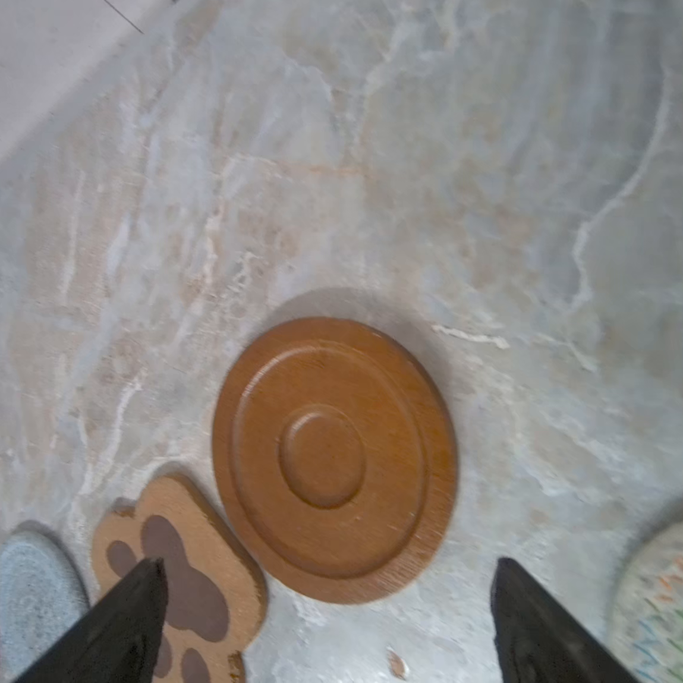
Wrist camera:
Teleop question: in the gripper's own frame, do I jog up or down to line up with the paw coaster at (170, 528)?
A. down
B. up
A

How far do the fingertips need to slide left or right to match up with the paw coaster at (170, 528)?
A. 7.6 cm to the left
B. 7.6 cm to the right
A

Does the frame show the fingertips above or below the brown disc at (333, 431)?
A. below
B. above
A

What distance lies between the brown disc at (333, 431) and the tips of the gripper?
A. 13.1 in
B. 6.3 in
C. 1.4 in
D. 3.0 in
D

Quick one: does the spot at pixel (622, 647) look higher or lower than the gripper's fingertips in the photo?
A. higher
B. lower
B

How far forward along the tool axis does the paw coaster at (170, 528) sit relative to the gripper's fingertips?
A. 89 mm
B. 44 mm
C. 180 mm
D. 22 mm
A

